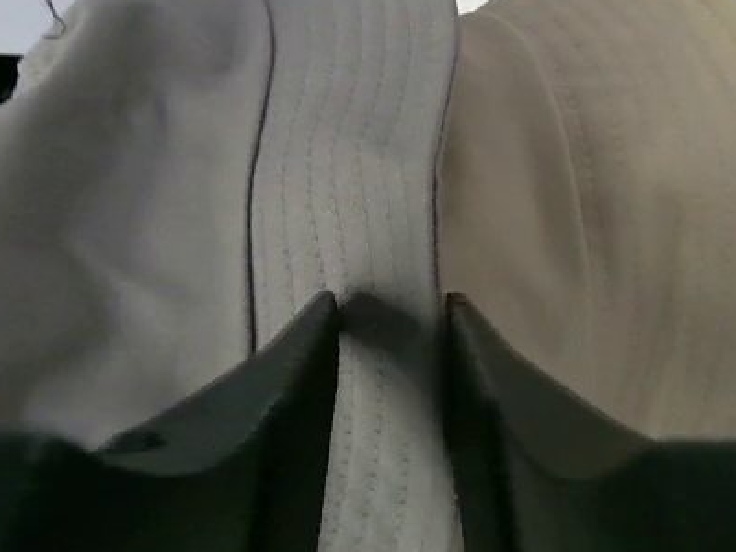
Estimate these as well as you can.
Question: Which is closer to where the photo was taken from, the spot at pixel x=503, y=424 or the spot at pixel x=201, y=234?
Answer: the spot at pixel x=503, y=424

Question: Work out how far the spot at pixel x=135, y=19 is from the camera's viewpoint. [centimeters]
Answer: ~15.8 cm

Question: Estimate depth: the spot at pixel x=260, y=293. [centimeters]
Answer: ~14.5 cm

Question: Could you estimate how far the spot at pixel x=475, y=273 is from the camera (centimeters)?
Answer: ~15.7 cm

